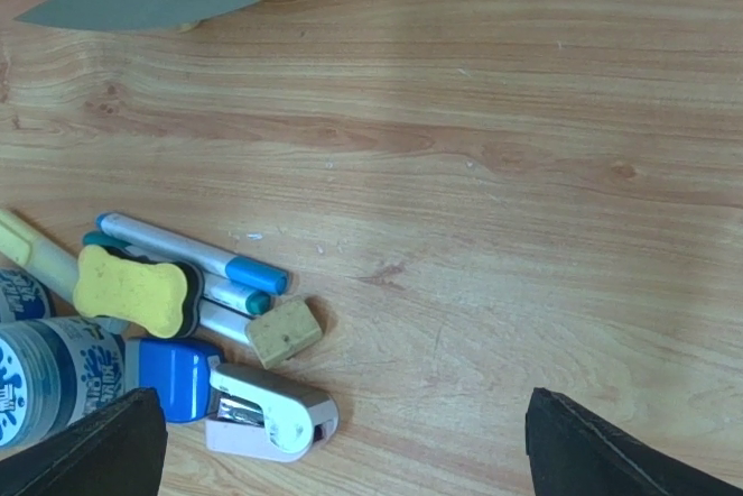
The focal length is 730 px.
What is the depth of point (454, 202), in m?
0.32
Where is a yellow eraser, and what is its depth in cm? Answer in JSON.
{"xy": [287, 331], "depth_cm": 34.1}
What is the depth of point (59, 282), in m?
0.41
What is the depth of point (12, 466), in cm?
10.1
